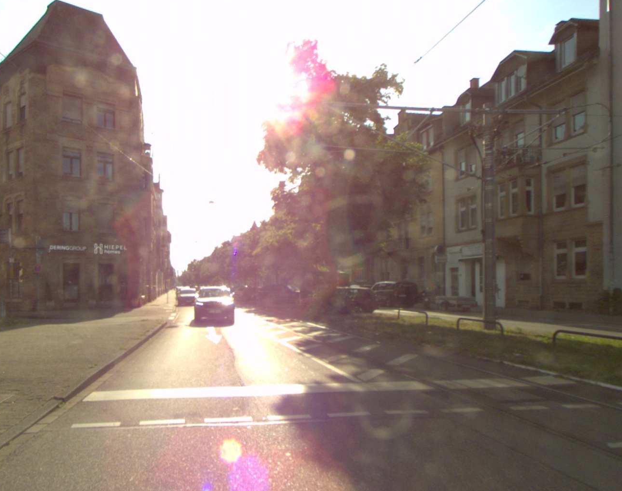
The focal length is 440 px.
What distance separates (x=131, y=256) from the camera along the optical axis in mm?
28783

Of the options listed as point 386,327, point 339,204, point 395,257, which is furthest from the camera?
point 395,257

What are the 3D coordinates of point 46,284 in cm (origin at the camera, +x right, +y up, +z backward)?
(-1663, -235, -2480)

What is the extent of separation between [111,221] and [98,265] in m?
3.26

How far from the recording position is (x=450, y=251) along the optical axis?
33.7 m

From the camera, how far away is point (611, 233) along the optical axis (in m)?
22.6

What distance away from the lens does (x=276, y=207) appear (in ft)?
77.9

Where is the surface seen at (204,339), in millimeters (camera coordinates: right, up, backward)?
(-3334, -2868, -12886)

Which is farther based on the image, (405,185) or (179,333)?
(405,185)

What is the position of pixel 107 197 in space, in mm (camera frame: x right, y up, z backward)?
(-13882, 3251, -28042)

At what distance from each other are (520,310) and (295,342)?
18.9 metres

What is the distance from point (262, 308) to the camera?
31.8m

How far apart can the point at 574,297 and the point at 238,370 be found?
21.1 m

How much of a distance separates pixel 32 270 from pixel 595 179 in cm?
3057

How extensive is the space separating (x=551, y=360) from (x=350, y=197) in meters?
11.8

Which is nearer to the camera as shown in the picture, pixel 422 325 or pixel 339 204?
pixel 422 325

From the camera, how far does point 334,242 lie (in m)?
20.4

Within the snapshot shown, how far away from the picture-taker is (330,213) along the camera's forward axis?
1998 centimetres

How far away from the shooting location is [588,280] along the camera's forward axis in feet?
76.7

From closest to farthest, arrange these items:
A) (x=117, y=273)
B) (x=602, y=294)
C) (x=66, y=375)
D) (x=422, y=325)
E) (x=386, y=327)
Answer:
(x=66, y=375)
(x=386, y=327)
(x=422, y=325)
(x=602, y=294)
(x=117, y=273)

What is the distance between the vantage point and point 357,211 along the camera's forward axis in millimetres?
20190

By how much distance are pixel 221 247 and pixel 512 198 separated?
49899 mm

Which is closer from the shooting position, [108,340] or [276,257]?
[108,340]
